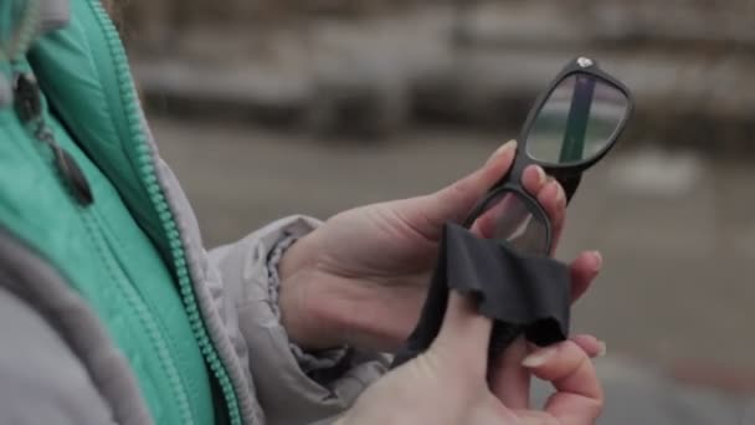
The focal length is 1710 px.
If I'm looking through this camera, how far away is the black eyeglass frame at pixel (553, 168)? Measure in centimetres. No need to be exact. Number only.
95
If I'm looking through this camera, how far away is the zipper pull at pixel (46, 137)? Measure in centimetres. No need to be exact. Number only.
82
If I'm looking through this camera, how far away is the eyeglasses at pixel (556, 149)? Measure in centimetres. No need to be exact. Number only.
96
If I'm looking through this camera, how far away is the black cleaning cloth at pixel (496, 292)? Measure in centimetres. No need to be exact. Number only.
89
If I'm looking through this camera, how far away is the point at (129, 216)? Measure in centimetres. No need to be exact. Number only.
89
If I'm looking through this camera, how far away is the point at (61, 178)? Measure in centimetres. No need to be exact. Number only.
82
